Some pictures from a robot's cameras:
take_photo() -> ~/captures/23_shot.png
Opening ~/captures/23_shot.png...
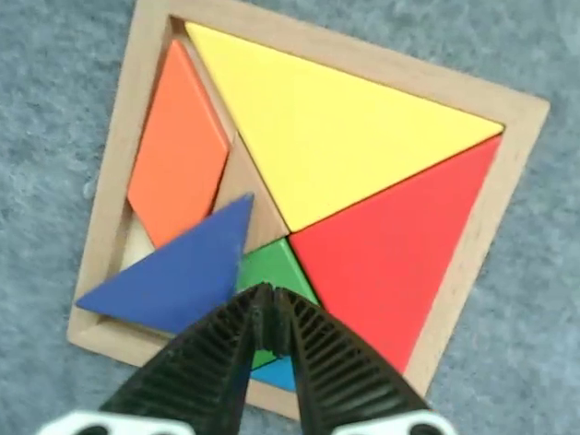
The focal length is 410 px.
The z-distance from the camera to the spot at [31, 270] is 15.0 cm.
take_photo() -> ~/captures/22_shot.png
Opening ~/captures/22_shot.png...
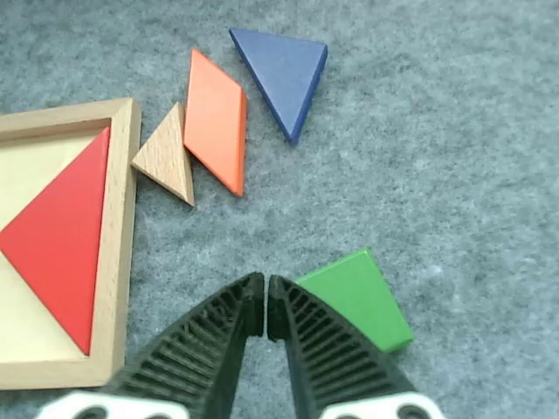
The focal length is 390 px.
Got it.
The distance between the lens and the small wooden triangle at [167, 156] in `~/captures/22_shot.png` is 16.6 cm.
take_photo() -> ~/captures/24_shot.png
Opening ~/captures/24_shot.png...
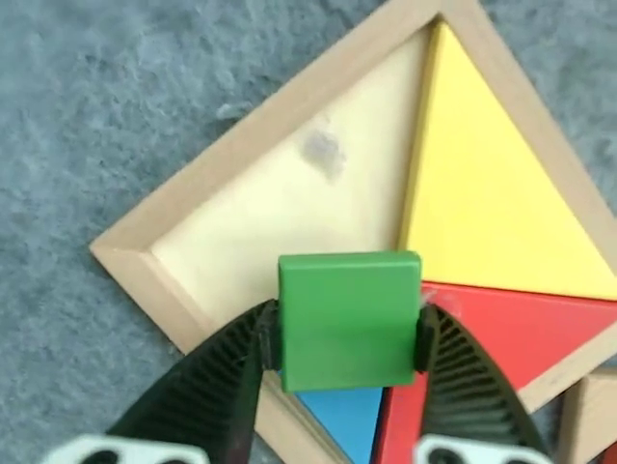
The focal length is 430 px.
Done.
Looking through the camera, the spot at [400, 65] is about 11.9 cm away.
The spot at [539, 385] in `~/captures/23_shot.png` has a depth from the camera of 13.7 cm.
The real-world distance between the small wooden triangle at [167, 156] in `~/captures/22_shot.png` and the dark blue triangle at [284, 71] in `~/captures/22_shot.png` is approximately 6.1 cm.
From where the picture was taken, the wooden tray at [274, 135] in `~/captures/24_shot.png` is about 11.5 cm away.
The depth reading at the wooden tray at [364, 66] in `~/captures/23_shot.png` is 11.7 cm.
